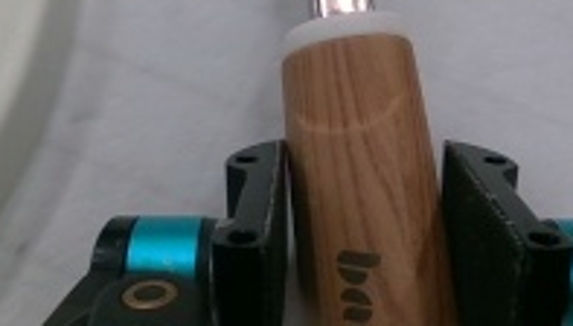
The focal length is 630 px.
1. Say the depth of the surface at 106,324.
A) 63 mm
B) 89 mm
A
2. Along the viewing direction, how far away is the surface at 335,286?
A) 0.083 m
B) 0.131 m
A
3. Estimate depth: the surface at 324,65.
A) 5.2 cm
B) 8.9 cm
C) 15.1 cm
B
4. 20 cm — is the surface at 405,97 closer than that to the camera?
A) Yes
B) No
A
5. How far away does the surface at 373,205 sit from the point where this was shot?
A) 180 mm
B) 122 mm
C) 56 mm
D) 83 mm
D
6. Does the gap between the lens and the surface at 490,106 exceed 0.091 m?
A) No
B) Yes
B
